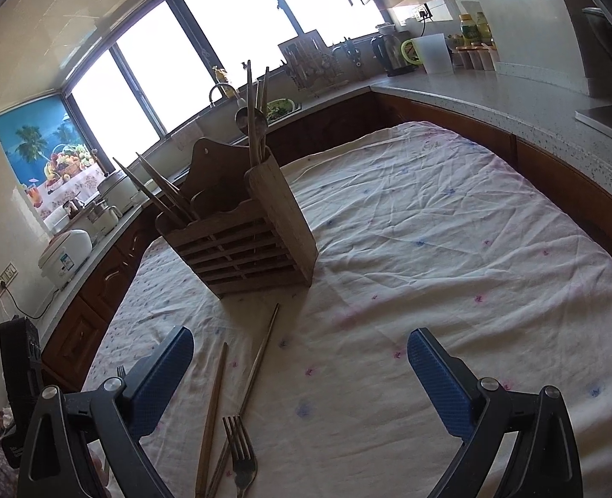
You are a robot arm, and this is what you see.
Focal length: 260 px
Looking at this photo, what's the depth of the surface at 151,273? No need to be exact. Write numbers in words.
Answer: fifty-three centimetres
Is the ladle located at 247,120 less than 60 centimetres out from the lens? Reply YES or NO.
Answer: YES
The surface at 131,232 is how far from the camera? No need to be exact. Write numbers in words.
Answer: one hundred twenty-three centimetres
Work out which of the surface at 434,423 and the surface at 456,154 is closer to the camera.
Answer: the surface at 434,423
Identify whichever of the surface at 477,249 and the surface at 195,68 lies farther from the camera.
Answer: the surface at 195,68
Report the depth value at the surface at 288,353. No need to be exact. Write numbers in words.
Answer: twenty-three centimetres
